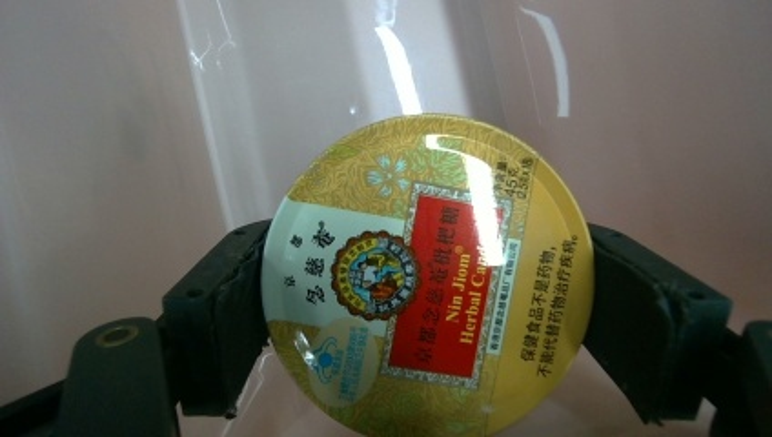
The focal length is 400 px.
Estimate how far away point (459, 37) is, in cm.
19.6
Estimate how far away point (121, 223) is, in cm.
18.2
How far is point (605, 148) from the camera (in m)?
0.203
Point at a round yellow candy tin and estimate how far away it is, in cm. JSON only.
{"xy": [426, 264], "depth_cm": 7.9}
